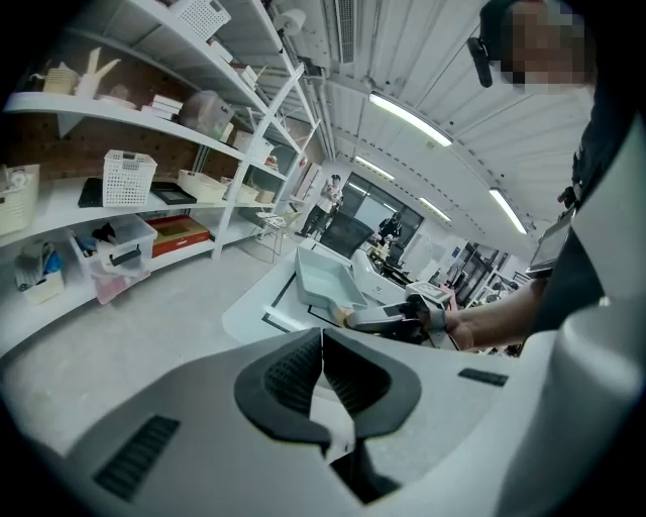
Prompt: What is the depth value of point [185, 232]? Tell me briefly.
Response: The camera is separated from point [185, 232] by 3.2 ft.

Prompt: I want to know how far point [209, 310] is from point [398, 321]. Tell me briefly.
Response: Going straight from point [209, 310] to point [398, 321] covers 3.9 ft.

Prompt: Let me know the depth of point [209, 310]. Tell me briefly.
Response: Point [209, 310] sits 3.0 ft from the camera.

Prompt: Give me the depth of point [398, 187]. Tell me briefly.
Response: Point [398, 187] is at a depth of 13.9 ft.

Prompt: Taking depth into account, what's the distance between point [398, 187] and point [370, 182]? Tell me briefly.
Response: The distance of point [398, 187] from point [370, 182] is about 2.9 ft.

